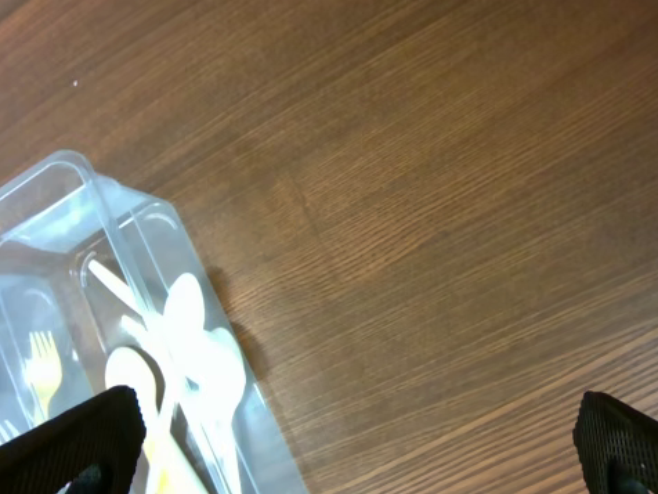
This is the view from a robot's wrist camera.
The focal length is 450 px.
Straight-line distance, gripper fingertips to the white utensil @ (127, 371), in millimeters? 318
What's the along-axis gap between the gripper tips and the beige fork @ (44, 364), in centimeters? 23
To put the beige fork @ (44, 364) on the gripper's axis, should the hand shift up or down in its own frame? down
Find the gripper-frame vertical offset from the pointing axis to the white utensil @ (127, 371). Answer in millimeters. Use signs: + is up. -163
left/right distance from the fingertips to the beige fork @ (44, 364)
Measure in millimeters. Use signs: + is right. -266
